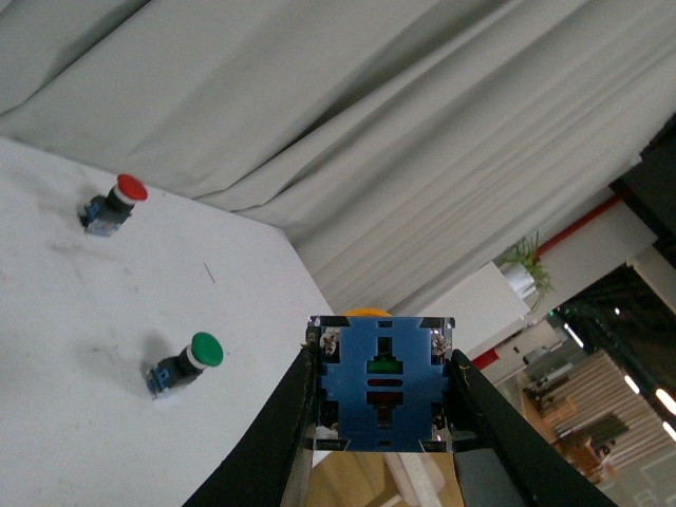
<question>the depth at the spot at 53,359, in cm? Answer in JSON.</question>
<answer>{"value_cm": 35}</answer>
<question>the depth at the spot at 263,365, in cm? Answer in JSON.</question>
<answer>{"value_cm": 60}</answer>
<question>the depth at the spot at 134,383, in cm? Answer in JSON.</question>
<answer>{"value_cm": 40}</answer>
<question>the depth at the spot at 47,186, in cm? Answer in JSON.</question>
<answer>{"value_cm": 47}</answer>
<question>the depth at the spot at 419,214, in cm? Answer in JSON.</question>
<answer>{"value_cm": 115}</answer>
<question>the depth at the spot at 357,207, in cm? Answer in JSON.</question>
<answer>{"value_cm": 100}</answer>
